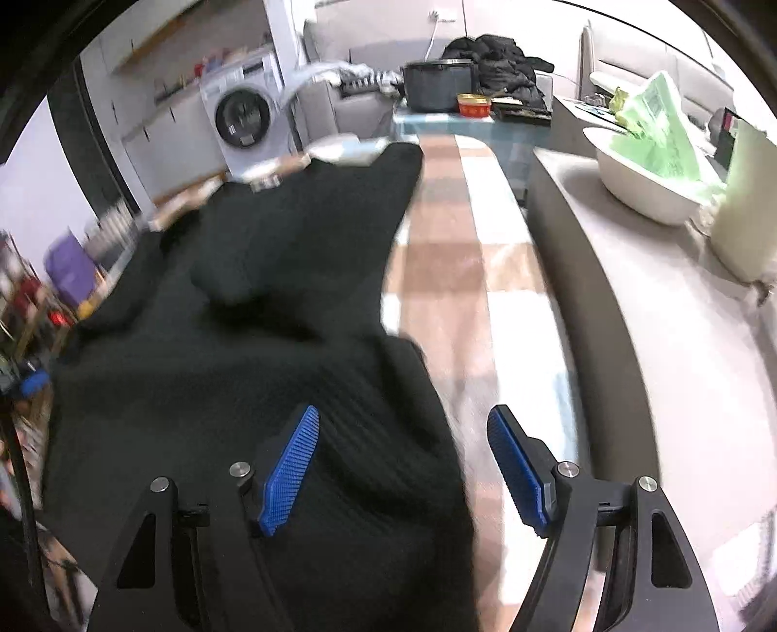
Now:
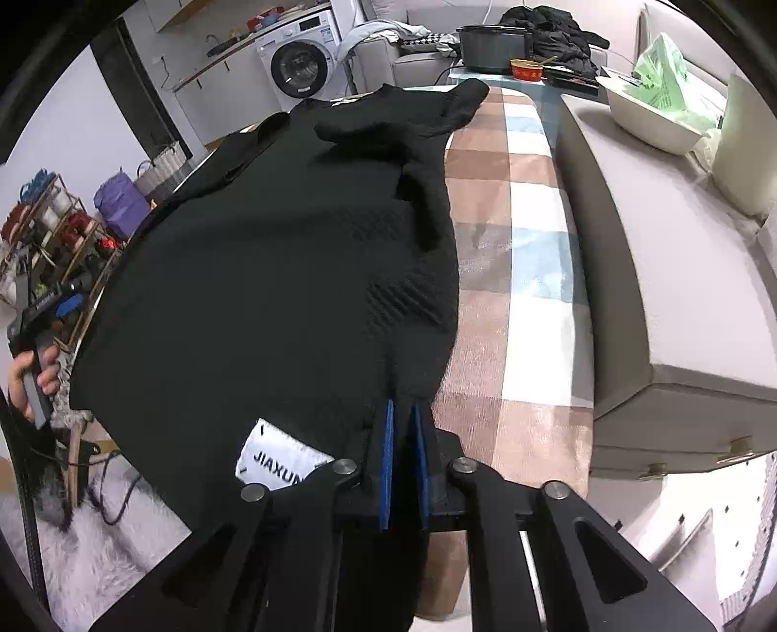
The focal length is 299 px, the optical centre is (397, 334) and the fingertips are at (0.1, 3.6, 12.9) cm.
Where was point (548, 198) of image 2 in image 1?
[537, 314]
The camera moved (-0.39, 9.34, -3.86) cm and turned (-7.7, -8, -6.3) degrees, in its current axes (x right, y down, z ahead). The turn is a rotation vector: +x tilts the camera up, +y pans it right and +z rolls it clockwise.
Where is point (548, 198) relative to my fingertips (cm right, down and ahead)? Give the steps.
Same point in image 1: (537, 314)
Lens distortion: too large to triangulate
Depth by eye ≈ 21.6 cm
Right of the camera ≈ 13.1 cm
Down from the camera ≈ -11.8 cm
From the fingertips = (right, down, depth) − fingertips = (13.1, -11.8, 21.6) − (0.1, 3.6, 12.9) = (13.0, -15.4, 8.7) cm
If I closed now, would that point be between the fingertips? no
